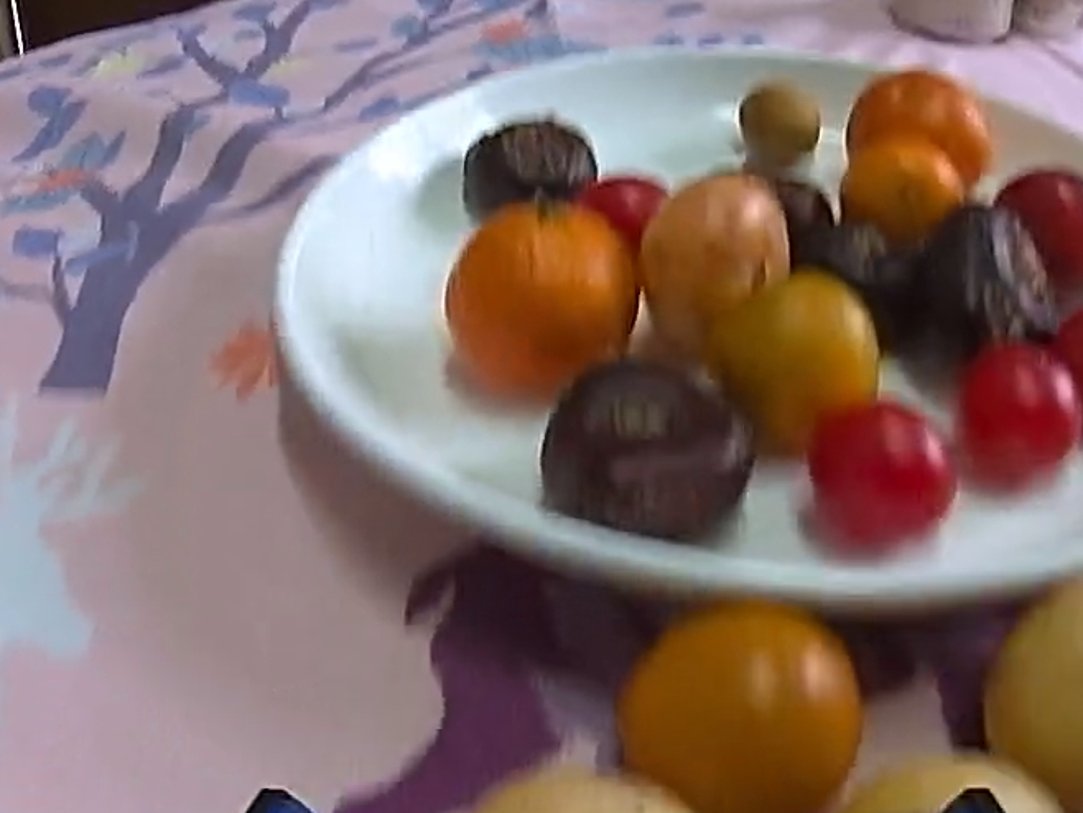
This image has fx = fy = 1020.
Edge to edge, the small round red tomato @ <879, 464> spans 2.7 centimetres.
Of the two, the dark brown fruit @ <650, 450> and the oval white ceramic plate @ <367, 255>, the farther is the oval white ceramic plate.
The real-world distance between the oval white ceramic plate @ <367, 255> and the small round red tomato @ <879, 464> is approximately 15.3 centimetres.
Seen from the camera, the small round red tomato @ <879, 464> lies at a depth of 18.7 centimetres.
